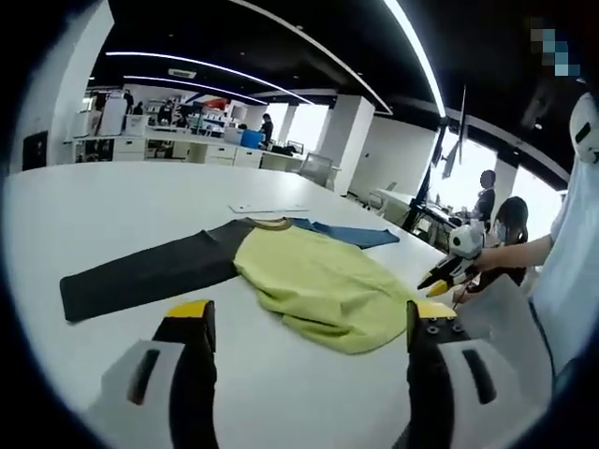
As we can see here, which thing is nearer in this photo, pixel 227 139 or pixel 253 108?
pixel 227 139

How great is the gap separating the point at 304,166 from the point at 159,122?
4315mm

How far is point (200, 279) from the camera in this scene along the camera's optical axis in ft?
0.852

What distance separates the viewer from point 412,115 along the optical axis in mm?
4053

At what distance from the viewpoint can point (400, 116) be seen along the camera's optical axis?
169.93 inches

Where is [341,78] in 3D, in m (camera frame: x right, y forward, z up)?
(0.692, 3.416, 3.044)

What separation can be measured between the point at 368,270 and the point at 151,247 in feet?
1.506

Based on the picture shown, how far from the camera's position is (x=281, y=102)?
5.695 m

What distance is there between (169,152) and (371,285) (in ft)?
15.862

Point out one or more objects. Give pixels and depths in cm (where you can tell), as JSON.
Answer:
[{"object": "pale strip", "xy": [267, 207], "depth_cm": 62.8}, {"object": "white table", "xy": [112, 201]}]

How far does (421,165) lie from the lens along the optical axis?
4181mm

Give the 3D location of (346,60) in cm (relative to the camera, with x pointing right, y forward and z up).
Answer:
(66.3, 258.5, 279.8)

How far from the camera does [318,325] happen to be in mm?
237

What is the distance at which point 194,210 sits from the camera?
0.446m

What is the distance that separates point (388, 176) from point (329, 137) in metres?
1.793

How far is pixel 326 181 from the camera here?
123.95 inches

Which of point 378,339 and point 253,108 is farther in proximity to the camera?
point 253,108

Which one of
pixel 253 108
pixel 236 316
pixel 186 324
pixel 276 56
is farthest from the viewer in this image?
pixel 253 108
